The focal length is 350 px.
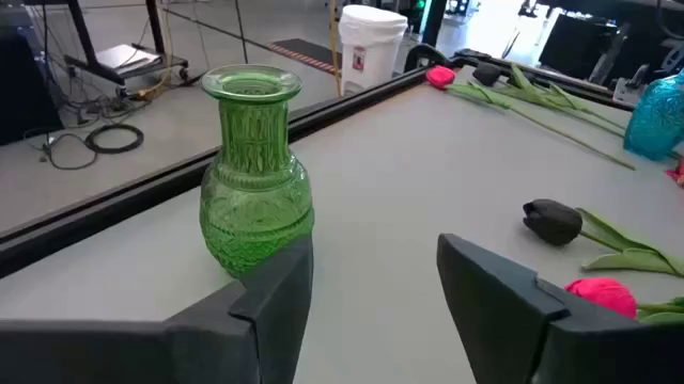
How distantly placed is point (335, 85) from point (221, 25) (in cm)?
202.3

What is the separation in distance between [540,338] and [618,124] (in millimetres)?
642

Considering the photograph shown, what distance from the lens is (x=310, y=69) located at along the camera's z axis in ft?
10.38

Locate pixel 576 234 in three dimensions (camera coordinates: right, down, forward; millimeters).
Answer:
(199, 33, 295)

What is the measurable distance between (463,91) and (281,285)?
0.58 metres

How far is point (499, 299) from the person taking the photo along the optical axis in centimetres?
7.1

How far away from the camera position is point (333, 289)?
243mm

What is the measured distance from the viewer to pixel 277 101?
6.44 inches

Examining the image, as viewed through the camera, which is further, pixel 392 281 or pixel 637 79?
pixel 637 79

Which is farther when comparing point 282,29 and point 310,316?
point 282,29

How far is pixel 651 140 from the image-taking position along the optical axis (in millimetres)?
451

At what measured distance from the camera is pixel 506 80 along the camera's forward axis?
64.3cm

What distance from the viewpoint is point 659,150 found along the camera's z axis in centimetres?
45.2

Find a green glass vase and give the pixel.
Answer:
[254, 176]

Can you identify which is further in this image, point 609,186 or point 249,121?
point 609,186

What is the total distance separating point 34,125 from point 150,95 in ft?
2.30

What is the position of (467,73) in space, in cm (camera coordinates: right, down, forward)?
(24.0, -24.0, 67.5)

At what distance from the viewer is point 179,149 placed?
191.4 centimetres
